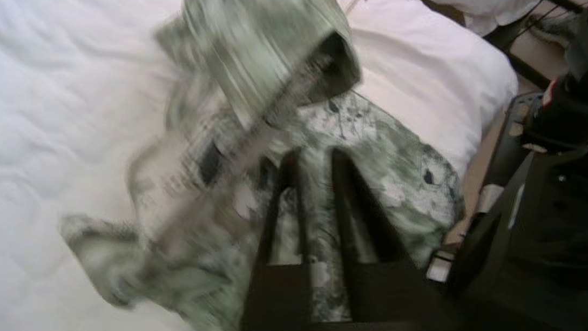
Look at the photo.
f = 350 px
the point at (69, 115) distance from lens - 17.1 inches
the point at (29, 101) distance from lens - 17.1 inches
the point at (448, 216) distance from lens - 19.3 inches
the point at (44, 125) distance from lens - 16.7 inches
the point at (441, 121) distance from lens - 21.5 inches
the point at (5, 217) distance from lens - 14.7 inches
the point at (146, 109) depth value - 17.7 inches
